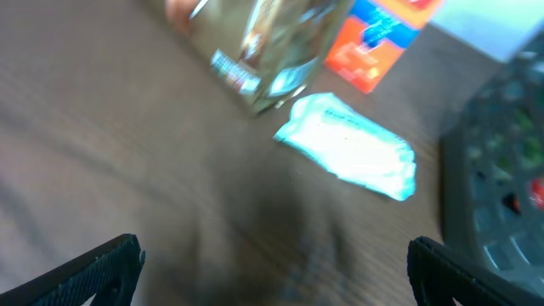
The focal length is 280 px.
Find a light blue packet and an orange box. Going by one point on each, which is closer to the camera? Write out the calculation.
Light blue packet: pixel (354, 148), depth ≈ 23.7 cm
Orange box: pixel (384, 24), depth ≈ 27.5 cm
Depths: 23.7 < 27.5
Closer: light blue packet
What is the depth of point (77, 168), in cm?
19.0
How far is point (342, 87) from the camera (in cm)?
32.5
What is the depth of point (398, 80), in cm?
36.7
